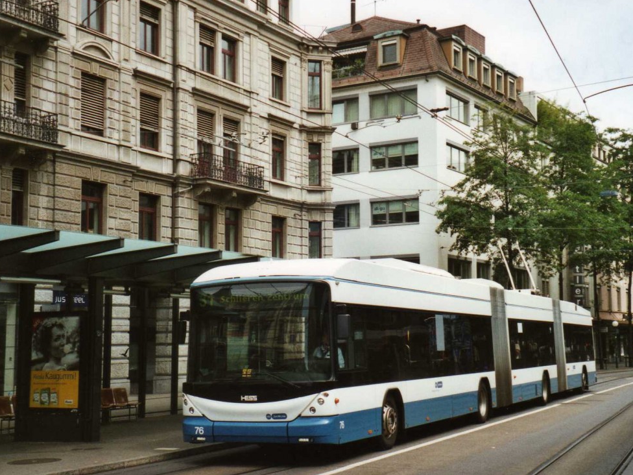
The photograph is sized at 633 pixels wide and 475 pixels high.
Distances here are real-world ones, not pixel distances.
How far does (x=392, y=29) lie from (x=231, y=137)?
80.2 ft

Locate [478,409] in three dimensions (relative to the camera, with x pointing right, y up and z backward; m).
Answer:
(3.45, -3.67, -19.39)

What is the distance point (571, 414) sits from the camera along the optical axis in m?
22.0

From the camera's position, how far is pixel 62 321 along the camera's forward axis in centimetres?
1576

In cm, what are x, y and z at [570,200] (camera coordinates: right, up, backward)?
(1295, 190, -4650)

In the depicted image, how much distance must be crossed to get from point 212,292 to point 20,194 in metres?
13.1

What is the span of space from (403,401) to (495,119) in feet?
106

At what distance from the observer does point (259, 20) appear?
1356 inches

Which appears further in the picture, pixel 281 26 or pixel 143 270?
pixel 281 26

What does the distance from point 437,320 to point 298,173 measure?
19.7 meters

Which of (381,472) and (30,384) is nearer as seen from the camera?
(381,472)

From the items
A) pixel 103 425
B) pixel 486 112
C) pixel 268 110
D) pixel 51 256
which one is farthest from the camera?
pixel 486 112

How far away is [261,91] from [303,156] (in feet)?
11.5

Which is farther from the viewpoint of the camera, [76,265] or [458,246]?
[458,246]

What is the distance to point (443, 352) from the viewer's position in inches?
689

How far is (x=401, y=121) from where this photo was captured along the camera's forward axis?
50424 millimetres

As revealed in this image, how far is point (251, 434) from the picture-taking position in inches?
506

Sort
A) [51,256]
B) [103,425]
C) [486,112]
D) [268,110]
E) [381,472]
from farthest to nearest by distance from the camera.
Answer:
[486,112] > [268,110] > [103,425] > [51,256] > [381,472]

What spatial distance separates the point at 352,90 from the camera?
172ft

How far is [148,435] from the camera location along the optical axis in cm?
1678

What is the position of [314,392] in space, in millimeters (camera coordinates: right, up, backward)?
(-31, -2153, -12647)

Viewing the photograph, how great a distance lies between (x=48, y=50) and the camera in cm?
2569

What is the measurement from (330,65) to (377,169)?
13561 mm
